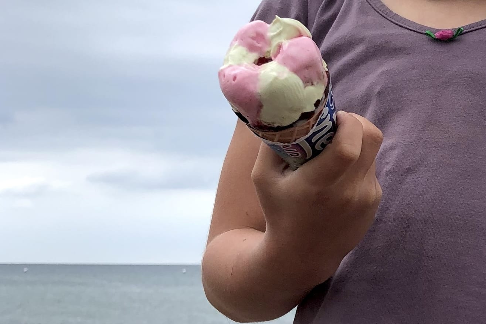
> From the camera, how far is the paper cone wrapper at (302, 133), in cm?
The depth is 50.0 centimeters.
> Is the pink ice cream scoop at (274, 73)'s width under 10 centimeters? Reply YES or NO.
YES.
